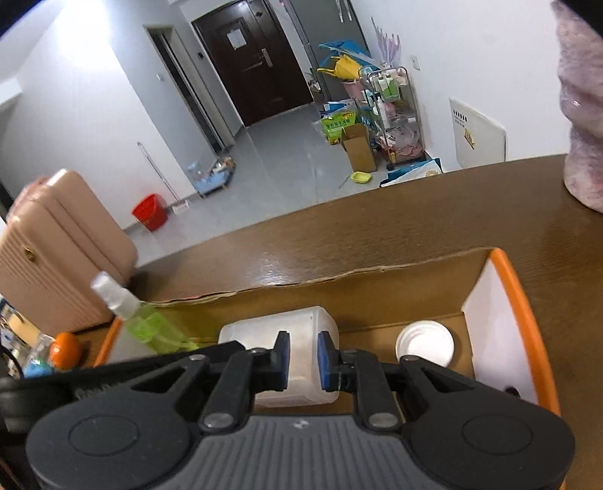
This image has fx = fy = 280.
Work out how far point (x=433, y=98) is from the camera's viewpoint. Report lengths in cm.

109.5 centimeters

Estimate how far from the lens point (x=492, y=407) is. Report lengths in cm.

5.2 centimeters

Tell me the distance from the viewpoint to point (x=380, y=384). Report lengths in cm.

7.3 centimeters

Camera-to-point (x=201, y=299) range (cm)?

21.3 centimeters

